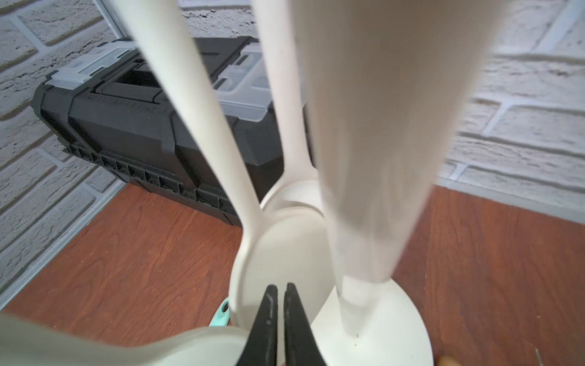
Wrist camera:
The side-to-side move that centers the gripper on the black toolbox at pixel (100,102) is eight inches left.
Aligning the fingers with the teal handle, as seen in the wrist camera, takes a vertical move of six inches down.
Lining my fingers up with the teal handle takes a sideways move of three inches left.
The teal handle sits ten inches from the camera.
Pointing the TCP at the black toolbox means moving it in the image up.
